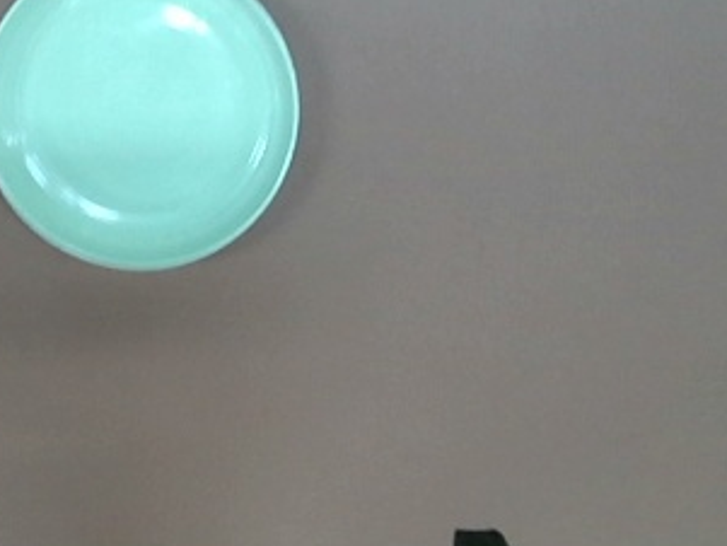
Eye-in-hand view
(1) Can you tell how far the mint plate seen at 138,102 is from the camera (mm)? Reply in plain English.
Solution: 579 mm or so.
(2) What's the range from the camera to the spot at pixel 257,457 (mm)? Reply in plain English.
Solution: Roughly 658 mm.
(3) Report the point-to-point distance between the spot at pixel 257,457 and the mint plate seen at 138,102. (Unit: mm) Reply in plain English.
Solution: It comes to 259 mm.
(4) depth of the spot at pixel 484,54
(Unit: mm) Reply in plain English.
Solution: The camera is 601 mm from the spot at pixel 484,54.
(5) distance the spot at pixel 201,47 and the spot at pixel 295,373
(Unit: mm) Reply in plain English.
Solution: Estimated: 228 mm.
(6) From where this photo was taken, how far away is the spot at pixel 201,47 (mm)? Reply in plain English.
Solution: Looks like 574 mm.
